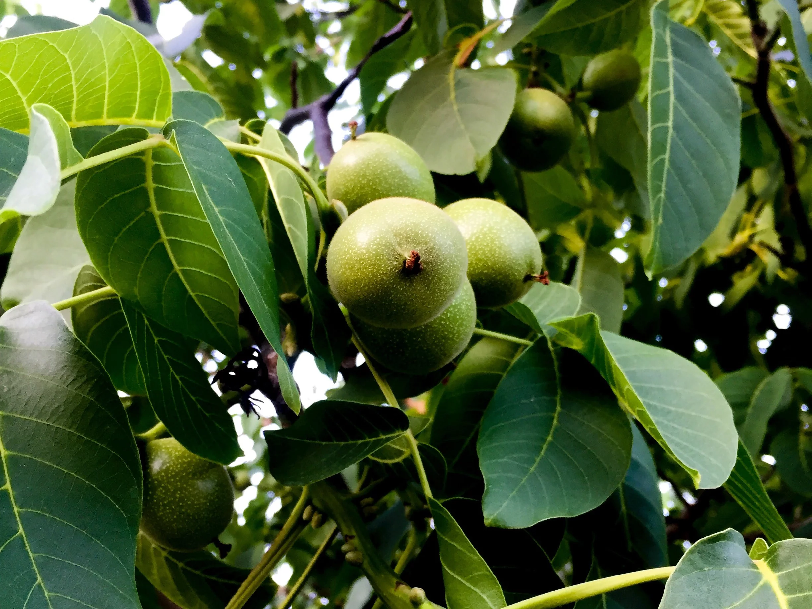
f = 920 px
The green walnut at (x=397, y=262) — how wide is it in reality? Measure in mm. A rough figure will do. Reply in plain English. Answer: Probably around 44 millimeters.
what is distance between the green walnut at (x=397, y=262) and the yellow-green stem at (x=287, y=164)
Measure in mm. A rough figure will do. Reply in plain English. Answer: Approximately 54 millimeters.
